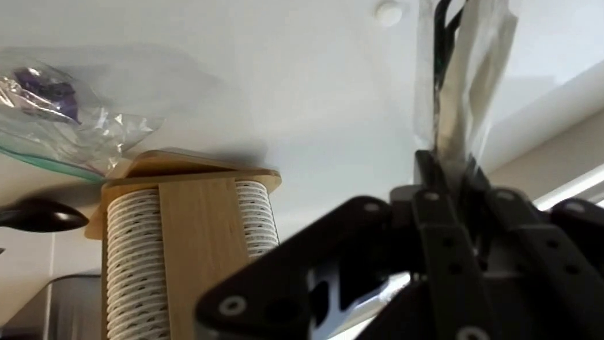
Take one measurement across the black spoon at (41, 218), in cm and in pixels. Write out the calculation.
Actual size ~ 4.5 cm
Edges: (41, 198), (41, 232)
Size in pixels = 232 - 198 = 34 px
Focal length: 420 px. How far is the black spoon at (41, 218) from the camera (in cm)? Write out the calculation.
Depth = focal length * actual size / size in pixels = 420 * 4.5 / 34 = 55.6 cm
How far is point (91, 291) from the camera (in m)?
0.739
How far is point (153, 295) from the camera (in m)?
0.480
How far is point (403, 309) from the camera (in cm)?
8.5
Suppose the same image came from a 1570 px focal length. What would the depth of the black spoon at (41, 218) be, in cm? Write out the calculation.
Depth = focal length * actual size / size in pixels = 1570 * 4.5 / 34 = 207.8 cm
